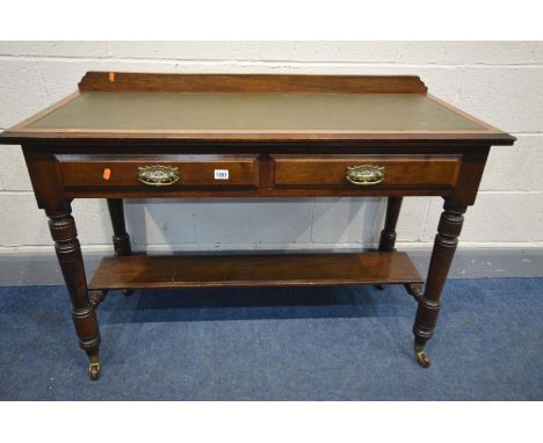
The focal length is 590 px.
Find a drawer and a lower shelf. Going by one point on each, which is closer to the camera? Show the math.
Drawer: pixel (158, 171), depth ~ 135.8 cm
Lower shelf: pixel (254, 270), depth ~ 177.5 cm
Compare the depths: 135.8 < 177.5
Answer: drawer
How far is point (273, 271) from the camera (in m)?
1.77
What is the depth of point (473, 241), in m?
2.08
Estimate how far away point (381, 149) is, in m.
1.37
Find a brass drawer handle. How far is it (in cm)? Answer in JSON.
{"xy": [158, 175], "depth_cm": 135.7}
